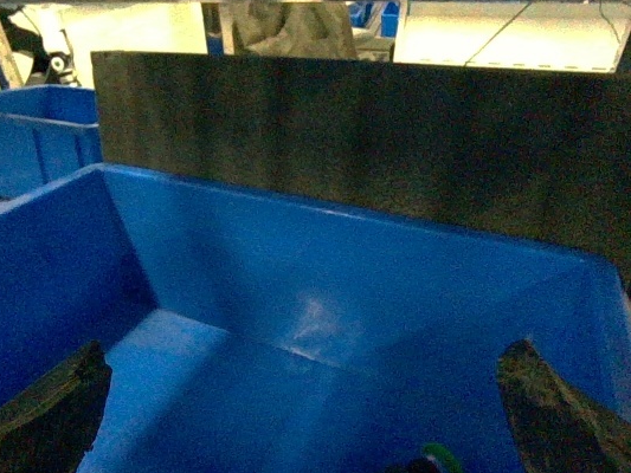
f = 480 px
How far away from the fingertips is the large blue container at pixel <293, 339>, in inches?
14.8
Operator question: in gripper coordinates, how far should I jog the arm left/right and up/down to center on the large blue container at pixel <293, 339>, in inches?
0.7 to the right and 9.5 down
